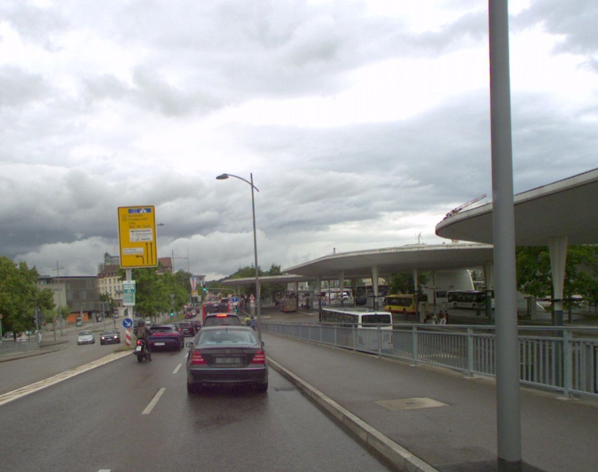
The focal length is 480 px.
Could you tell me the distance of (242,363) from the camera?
351 inches

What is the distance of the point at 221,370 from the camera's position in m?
8.75

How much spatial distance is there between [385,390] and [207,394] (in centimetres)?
341

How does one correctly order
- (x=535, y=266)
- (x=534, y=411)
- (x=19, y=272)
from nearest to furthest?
(x=534, y=411) < (x=535, y=266) < (x=19, y=272)

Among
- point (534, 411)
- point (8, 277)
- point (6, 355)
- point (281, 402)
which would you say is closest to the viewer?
point (534, 411)

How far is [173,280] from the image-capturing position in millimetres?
66445

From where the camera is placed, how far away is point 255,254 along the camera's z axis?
79.0 feet

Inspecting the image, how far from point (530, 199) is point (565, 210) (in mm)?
1564

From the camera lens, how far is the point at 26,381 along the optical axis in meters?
11.8

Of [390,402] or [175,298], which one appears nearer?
[390,402]

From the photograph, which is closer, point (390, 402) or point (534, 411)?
point (534, 411)

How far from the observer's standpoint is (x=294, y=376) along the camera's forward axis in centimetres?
1103

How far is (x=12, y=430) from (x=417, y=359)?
9.07 metres

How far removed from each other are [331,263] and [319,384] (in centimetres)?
3640

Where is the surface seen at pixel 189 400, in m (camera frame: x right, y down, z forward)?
(-2.08, 3.05, 8.49)

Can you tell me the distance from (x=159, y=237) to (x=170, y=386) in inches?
761

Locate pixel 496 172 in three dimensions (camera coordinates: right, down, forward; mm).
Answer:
(1447, -436, 4188)

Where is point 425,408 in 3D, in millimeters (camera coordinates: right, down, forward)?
(1696, 2366, 6773)

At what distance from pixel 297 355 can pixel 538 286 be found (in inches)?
1185

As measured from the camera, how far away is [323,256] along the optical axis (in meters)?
45.0

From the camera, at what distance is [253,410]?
7608 millimetres

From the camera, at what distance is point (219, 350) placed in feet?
29.2

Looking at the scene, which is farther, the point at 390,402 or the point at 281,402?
the point at 281,402
